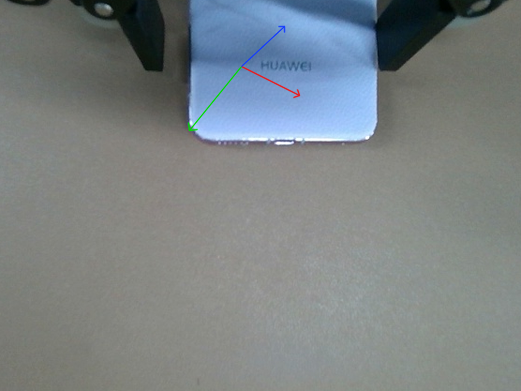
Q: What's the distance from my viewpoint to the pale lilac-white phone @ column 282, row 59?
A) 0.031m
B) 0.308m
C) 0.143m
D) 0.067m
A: C
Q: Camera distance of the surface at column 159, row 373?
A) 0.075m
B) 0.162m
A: B
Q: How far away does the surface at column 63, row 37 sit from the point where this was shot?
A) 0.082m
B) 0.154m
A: B
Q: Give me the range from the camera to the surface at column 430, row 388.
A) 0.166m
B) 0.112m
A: A
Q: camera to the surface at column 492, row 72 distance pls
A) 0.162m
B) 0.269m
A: A
